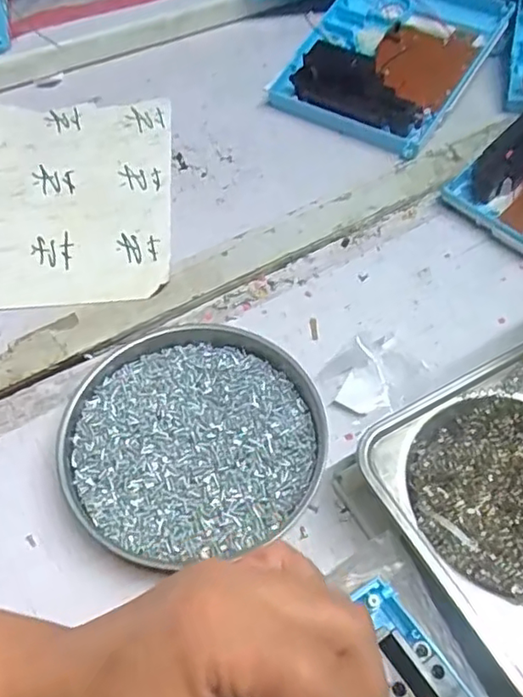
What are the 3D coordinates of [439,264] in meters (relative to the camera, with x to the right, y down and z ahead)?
(0.119, -0.056, 0.407)

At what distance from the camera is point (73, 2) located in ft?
1.851

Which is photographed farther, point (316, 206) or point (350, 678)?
point (316, 206)

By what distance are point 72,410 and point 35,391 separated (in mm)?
45

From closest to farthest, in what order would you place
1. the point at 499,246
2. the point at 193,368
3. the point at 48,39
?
the point at 193,368 → the point at 499,246 → the point at 48,39

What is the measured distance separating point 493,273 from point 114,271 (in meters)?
0.251

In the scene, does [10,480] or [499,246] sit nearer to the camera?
[10,480]

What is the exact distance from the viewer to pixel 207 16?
56.5 centimetres

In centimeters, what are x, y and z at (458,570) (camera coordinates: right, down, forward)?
(8.6, 9.7, 26.0)

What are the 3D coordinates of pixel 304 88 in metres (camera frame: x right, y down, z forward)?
(0.033, -0.201, 0.475)

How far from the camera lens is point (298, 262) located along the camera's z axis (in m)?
0.408

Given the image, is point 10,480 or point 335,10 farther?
point 335,10

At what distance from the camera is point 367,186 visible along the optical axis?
44.1 centimetres

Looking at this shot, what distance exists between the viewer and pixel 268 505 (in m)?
0.305

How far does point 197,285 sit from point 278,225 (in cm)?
7.6

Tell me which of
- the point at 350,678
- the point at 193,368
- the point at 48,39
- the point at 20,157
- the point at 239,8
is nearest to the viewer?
the point at 350,678

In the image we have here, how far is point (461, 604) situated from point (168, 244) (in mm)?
282

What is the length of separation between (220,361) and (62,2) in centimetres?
41.4

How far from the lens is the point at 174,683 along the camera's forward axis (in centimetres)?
16.5

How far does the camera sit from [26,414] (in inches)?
13.66

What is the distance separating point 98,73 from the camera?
0.538 m

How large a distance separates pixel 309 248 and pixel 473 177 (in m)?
0.127

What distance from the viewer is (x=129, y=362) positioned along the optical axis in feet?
1.137
